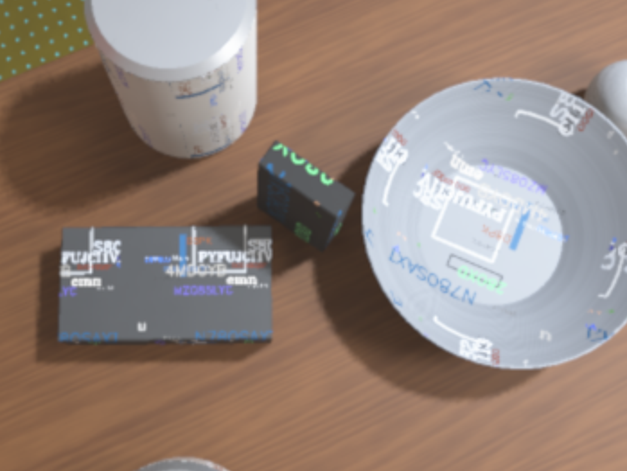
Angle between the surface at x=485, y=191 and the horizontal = 0 deg
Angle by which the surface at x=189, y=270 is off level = 0 deg
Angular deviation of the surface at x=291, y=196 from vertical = 1 deg
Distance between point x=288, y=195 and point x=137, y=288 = 9.1 centimeters
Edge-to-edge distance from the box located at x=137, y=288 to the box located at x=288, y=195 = 0.9 centimeters
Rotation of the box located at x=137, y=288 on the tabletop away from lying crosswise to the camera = 1 deg
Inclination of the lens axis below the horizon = 77 deg
